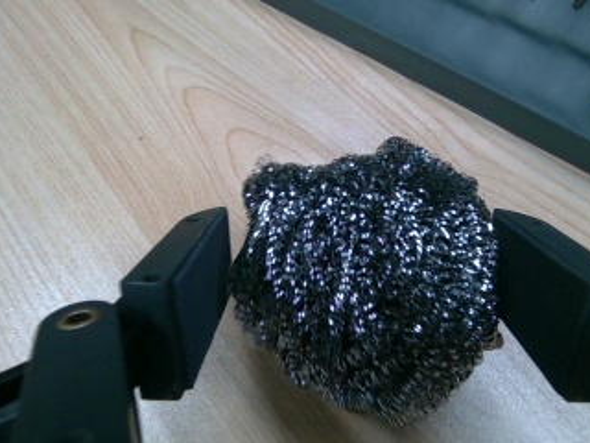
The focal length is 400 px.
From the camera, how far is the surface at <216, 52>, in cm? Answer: 17.6 centimetres
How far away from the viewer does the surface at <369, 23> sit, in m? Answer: 0.162 metres
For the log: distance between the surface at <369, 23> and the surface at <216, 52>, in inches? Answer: 2.6 inches
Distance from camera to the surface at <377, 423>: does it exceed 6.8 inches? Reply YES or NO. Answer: NO
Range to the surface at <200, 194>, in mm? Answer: 143 millimetres
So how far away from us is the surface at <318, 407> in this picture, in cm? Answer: 10.8 centimetres
